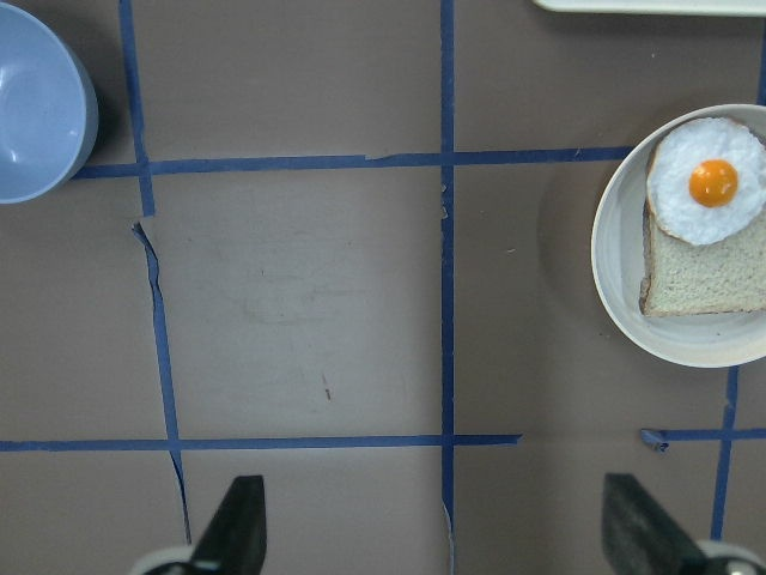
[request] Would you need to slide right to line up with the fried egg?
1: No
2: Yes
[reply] 2
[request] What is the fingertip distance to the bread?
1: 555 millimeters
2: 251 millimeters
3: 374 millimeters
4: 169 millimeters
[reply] 3
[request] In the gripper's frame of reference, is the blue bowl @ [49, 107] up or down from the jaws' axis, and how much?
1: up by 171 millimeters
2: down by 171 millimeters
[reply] 1
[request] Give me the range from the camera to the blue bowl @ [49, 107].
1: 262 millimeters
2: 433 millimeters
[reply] 2
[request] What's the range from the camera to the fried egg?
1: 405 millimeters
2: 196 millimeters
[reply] 1
